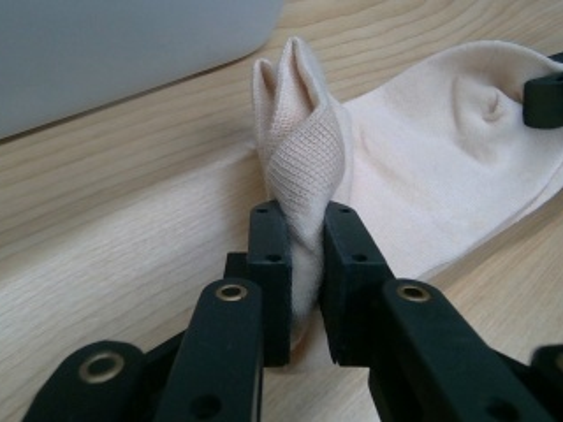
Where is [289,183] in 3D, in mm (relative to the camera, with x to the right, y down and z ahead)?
(2, -7, 98)

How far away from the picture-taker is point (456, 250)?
0.137 m

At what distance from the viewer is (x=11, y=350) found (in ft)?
0.315

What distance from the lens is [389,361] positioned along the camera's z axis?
0.070m

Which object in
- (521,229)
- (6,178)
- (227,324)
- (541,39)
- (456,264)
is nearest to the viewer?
(227,324)

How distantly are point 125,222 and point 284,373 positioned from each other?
6.8cm

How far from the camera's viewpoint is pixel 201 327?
61mm

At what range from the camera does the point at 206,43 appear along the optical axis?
149 millimetres

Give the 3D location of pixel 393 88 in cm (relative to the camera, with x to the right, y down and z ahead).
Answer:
(5.1, -5.6, 17.8)

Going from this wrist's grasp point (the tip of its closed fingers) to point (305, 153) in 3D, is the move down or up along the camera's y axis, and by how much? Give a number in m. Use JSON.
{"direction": "up", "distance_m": 0.022}

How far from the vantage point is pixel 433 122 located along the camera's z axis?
0.573ft

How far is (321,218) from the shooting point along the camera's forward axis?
9.7cm

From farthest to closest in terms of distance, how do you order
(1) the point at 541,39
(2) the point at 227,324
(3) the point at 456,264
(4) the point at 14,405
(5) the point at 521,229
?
(1) the point at 541,39
(5) the point at 521,229
(3) the point at 456,264
(4) the point at 14,405
(2) the point at 227,324

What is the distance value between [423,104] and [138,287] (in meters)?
0.144

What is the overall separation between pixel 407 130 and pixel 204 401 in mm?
150

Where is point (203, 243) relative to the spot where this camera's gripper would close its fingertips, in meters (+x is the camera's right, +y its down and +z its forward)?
(-0.030, 0.003, 0.013)

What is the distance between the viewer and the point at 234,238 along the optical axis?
0.132 meters

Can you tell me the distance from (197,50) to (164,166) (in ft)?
0.163

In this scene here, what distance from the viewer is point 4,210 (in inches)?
4.46

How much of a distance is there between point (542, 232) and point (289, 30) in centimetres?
15.7

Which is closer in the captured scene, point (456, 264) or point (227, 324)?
point (227, 324)

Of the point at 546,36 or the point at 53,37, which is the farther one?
the point at 546,36

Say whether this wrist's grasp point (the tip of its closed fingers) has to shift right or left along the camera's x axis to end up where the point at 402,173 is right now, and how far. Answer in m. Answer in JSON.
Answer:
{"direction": "right", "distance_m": 0.045}

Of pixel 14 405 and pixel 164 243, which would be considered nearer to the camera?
pixel 14 405

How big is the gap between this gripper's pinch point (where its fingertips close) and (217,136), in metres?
0.061

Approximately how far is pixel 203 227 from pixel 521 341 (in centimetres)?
12.3

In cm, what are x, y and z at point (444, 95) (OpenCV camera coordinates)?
(7.4, -5.3, 17.8)
